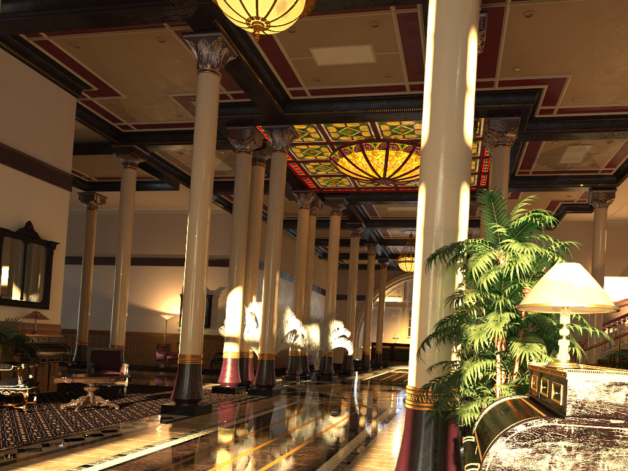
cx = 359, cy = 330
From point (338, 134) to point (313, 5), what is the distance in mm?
7065

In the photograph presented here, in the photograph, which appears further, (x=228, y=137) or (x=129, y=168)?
(x=129, y=168)

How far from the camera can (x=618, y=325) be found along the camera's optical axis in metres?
15.2

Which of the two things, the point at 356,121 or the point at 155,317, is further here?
the point at 155,317

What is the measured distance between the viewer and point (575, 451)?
5.33ft

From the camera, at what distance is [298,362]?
16.4 m

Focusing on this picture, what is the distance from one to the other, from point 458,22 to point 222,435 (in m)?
5.05

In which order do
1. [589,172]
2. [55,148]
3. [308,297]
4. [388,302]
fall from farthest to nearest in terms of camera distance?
[388,302] > [308,297] > [589,172] > [55,148]

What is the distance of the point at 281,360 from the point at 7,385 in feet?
54.4

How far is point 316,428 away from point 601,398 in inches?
238

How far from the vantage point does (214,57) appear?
8.32 m

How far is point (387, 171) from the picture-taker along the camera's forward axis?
1368cm

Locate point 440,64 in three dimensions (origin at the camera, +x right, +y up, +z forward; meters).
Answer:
(0.53, 1.77, 3.54)

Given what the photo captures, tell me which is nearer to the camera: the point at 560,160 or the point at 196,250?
the point at 196,250

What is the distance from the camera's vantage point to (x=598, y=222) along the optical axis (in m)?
15.2

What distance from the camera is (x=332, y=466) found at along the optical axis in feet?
16.9

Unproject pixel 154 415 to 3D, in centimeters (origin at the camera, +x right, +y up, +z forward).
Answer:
(-299, -127, 797)

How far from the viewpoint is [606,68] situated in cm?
934

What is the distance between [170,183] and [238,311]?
7.19 metres

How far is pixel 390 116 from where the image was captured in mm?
10929

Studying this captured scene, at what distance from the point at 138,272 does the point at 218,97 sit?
14.7 m

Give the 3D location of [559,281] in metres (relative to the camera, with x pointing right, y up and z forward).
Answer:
(0.83, 0.20, 2.19)

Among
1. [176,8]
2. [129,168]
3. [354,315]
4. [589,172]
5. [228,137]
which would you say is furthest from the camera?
[354,315]
